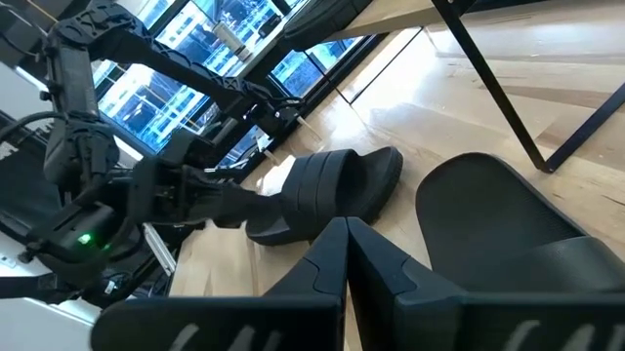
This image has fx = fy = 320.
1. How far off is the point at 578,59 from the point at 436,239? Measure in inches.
8.2 inches
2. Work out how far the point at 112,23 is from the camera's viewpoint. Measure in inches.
17.9 inches
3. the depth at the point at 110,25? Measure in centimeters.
45.2 centimeters
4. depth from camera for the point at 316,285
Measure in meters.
0.062 meters
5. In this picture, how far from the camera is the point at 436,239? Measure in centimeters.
25.8 centimeters
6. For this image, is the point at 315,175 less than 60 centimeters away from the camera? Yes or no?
Yes
